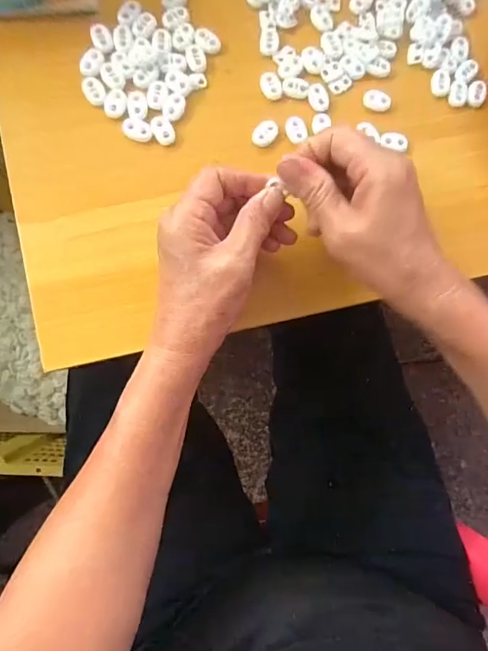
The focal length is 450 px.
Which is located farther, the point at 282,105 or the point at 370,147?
the point at 282,105

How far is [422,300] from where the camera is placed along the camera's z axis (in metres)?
0.277

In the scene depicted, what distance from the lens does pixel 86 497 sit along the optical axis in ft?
0.887

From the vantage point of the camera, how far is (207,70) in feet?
1.190

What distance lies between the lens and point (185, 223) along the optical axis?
273 mm

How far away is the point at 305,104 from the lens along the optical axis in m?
0.364

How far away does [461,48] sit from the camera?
0.382m

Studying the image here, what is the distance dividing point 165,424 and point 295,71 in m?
0.293

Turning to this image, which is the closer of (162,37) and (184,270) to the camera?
(184,270)

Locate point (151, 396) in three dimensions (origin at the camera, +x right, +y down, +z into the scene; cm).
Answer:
(-5.7, 4.4, 27.8)

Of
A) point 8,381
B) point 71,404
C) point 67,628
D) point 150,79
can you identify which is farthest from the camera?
point 8,381

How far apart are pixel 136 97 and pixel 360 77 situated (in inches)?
7.16

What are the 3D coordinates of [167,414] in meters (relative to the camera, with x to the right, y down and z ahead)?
(-0.049, 0.057, 0.286)

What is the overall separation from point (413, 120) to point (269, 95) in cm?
11.9

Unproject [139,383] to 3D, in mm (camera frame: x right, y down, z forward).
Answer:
(-66, 36, 285)

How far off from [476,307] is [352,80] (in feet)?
0.717

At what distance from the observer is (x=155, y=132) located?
1.141ft

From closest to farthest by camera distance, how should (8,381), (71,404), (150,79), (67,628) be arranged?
(67,628), (150,79), (71,404), (8,381)

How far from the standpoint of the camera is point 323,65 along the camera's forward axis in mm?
370

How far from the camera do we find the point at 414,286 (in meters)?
0.273

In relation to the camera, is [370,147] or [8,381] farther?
[8,381]

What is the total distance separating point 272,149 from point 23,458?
0.518 m

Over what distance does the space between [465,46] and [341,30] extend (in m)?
0.106
